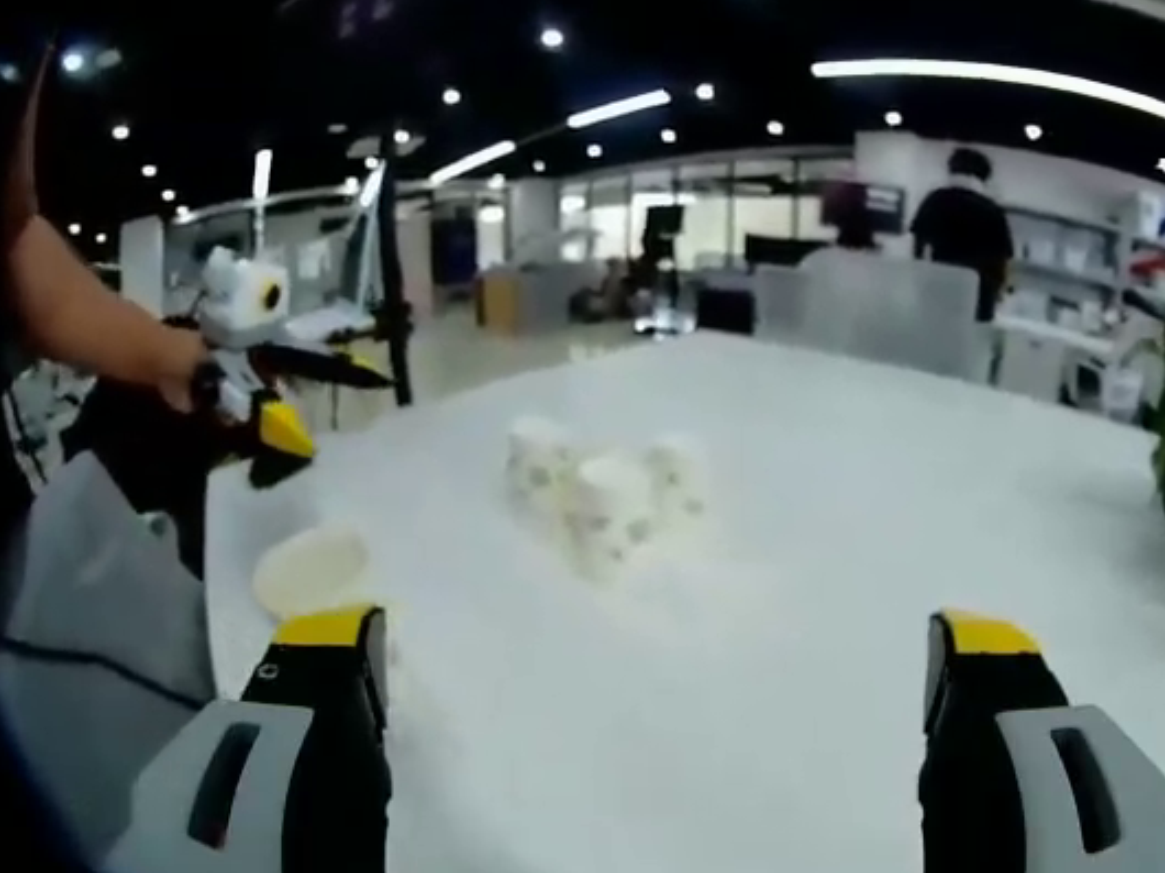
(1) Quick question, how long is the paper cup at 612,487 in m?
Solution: 0.091
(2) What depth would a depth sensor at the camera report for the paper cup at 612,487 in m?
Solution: 0.308
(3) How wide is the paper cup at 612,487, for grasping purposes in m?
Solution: 0.059
